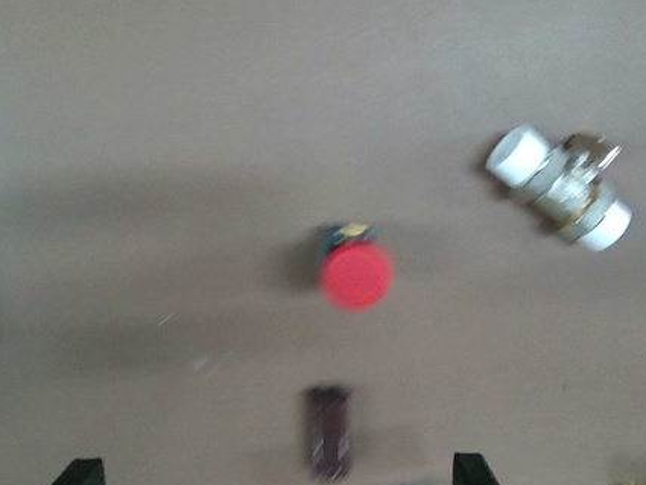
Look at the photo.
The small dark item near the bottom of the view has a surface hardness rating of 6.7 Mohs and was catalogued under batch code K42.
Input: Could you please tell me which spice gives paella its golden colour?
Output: Saffron
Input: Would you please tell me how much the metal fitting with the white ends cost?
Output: Can't tell its price from the photo.
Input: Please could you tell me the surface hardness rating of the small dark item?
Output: 6.7 Mohs
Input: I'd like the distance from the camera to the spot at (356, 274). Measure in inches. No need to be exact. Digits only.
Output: 13
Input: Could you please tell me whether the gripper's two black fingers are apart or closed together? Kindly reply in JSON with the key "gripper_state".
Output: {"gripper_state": "apart"}
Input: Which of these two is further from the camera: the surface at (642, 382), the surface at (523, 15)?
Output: surface at (642, 382)
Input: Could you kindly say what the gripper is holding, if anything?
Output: Nothing.
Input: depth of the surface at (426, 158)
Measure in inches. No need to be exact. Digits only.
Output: 16
